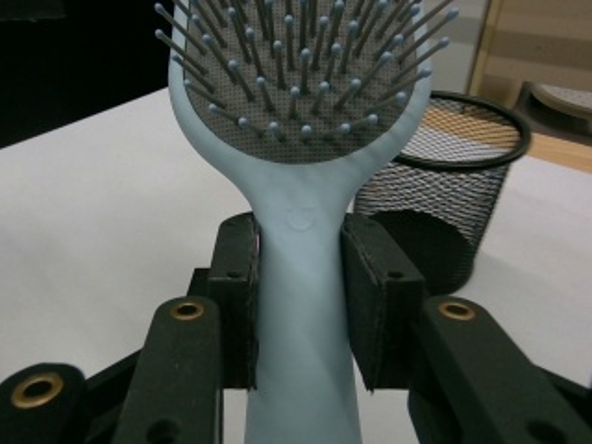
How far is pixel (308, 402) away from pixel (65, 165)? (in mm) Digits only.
402
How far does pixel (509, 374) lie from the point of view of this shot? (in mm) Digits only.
54
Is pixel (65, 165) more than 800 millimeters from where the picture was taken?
no
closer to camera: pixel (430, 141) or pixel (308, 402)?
pixel (308, 402)
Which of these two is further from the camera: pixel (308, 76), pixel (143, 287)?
pixel (143, 287)
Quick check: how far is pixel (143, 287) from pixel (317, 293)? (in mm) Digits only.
211
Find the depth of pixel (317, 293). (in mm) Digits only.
83
